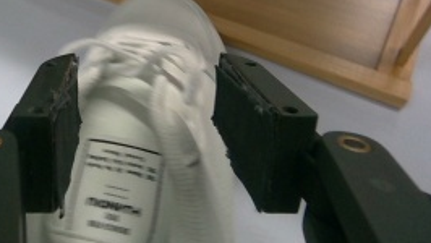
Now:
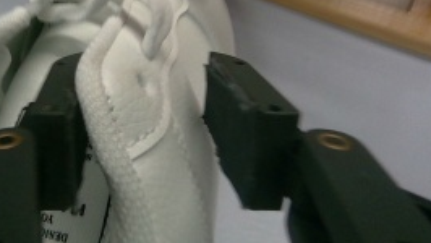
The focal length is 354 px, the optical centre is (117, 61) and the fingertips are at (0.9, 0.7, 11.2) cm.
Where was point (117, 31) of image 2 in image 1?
[165, 86]
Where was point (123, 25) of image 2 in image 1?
[167, 81]
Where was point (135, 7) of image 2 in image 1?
[171, 68]
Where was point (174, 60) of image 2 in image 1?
[202, 106]
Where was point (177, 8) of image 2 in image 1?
[198, 67]
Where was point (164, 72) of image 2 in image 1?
[197, 113]
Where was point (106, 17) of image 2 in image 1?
[152, 74]
